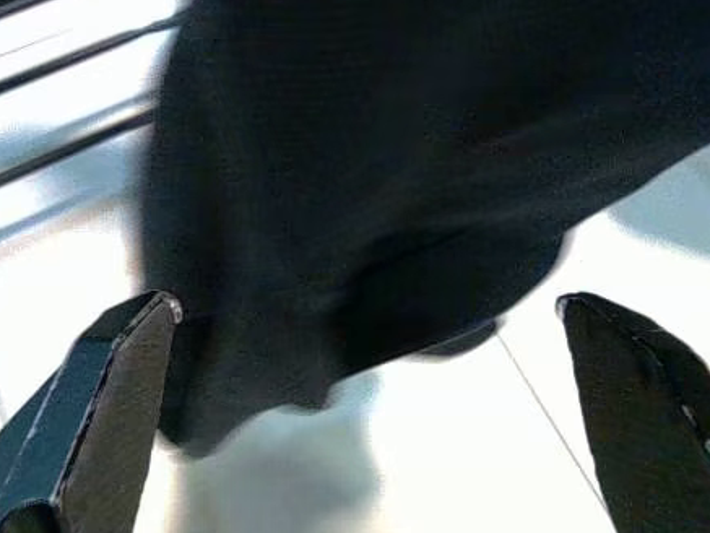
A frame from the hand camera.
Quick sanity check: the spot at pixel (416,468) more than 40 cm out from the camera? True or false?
true

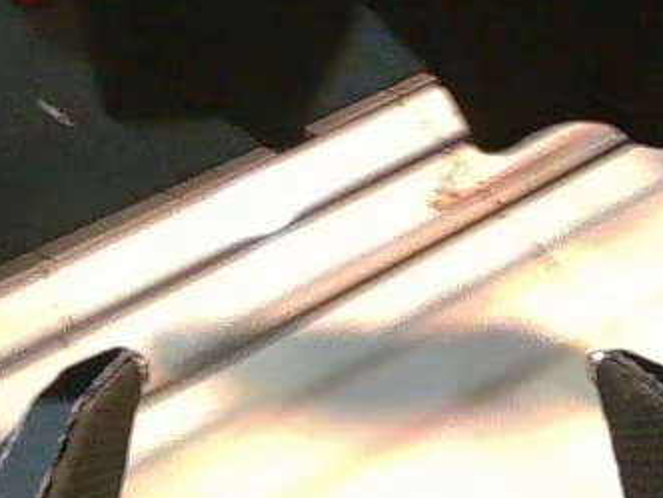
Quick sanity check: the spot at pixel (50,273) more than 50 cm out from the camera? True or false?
true

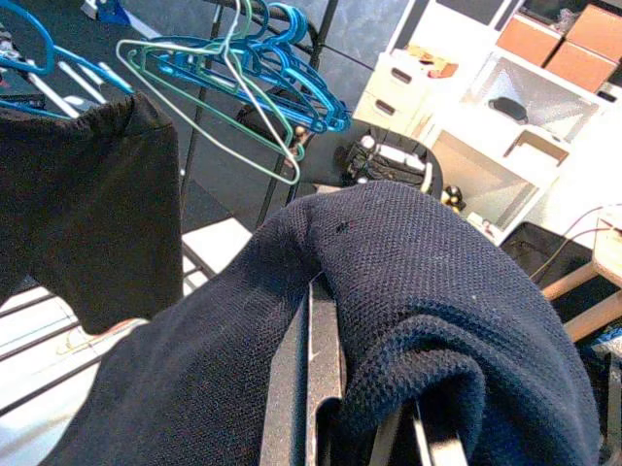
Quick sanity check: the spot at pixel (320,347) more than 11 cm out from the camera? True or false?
false

